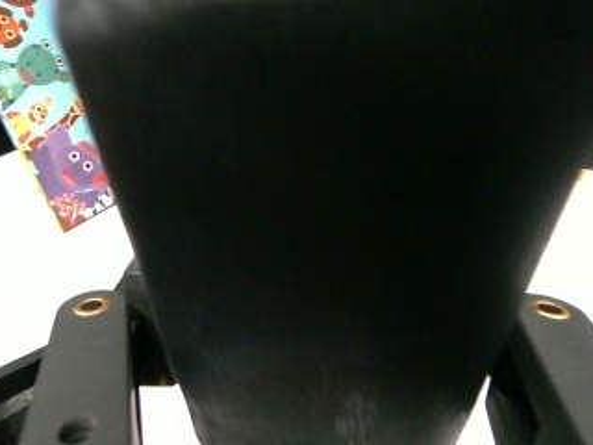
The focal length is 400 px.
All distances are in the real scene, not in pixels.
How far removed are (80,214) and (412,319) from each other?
377 mm

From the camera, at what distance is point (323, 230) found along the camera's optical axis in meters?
0.046

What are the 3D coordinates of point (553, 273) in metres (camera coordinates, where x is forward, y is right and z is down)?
(0.306, 0.184, 0.037)

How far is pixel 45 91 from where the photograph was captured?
31.2 centimetres

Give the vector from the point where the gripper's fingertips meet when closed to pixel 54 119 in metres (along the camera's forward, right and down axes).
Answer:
(0.210, -0.204, -0.094)

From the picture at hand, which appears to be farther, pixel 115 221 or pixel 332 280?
pixel 115 221

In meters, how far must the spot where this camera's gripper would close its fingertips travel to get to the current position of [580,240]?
0.317

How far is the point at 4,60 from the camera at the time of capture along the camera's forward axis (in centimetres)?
28.3

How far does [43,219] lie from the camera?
1.222ft

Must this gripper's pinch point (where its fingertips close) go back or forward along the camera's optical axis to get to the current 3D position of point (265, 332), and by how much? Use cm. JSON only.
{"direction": "back", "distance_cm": 5.8}

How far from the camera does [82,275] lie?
1.016 ft

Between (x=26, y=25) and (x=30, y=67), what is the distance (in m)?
0.031

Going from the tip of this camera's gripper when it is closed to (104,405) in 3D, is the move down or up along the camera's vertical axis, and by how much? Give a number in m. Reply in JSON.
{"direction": "down", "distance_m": 0.018}

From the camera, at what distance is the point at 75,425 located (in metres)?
0.048

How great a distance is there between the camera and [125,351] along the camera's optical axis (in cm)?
6.1

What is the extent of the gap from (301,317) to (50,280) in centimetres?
32.1

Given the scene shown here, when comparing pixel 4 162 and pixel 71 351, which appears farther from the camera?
pixel 4 162

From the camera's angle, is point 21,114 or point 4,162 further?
point 4,162

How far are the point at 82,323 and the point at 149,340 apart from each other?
1.2 cm

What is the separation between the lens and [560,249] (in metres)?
0.327

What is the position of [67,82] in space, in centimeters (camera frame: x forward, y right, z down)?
(32.5, -19.4, -11.9)

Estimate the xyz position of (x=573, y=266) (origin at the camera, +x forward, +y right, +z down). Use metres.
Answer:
(0.312, 0.202, 0.032)

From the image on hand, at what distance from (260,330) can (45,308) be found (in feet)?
0.961

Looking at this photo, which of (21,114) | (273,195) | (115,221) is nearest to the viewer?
(273,195)

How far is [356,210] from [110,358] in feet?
0.144

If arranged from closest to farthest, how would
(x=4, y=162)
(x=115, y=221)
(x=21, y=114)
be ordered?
1. (x=21, y=114)
2. (x=115, y=221)
3. (x=4, y=162)

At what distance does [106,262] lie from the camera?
1.055ft
